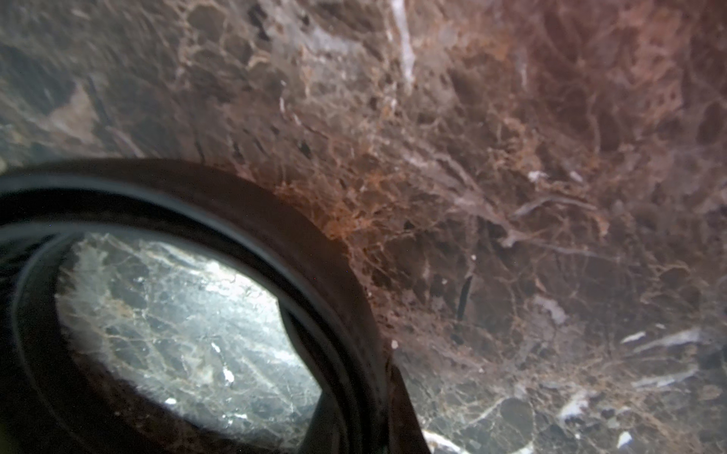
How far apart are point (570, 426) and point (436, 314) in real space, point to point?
Around 79mm.

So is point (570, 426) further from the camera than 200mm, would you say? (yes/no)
No

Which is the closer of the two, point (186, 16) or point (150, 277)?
Looks like point (186, 16).

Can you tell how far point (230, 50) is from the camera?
That's 71mm.

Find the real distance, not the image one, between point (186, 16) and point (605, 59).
115mm or so.

